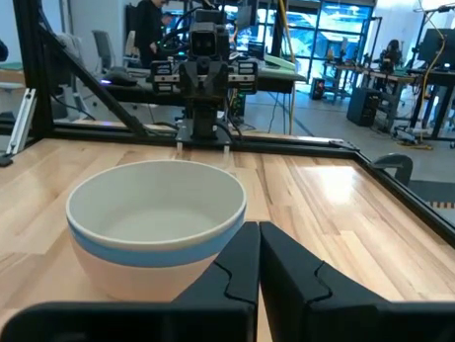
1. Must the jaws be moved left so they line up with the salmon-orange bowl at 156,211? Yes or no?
Yes
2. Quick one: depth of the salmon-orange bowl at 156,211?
About 39.0 cm
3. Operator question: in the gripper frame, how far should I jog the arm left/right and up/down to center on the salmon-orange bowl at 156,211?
Left: 10.3 cm, down: 11.8 cm
